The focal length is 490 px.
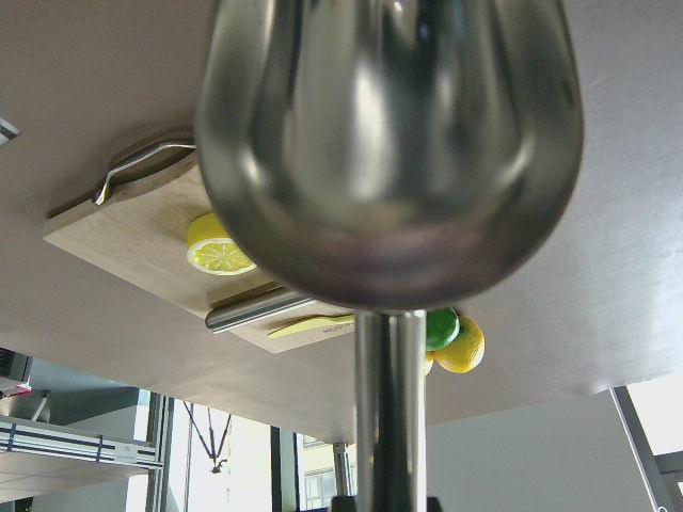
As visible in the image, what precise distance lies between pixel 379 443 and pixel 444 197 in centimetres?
5.2

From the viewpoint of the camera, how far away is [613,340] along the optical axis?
2.534 ft

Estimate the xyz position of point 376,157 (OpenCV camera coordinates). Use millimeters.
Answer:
(5, -16, 80)

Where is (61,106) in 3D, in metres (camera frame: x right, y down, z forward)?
(-0.172, -0.091, 0.301)

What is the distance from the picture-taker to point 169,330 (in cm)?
58.4

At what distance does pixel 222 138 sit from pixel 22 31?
24.1cm

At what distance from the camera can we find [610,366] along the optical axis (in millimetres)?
892

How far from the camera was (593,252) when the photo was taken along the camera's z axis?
20.59 inches

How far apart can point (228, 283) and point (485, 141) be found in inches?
16.21

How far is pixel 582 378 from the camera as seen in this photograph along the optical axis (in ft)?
3.097

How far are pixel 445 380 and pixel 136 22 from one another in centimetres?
75.2

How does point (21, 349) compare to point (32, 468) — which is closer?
point (21, 349)

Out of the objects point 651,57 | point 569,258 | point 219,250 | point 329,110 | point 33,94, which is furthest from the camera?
point 569,258

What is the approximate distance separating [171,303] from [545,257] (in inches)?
15.84

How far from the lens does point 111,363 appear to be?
0.654 metres

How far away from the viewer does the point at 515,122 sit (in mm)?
85

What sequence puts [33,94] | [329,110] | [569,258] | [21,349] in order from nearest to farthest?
[329,110]
[33,94]
[569,258]
[21,349]

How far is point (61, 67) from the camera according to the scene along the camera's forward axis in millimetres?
279

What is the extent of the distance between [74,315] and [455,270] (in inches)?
21.37

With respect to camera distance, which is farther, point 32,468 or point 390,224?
point 32,468

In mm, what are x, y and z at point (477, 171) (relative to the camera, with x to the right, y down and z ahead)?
(23, -14, 83)

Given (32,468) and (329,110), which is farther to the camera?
(32,468)

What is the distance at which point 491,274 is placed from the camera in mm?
96
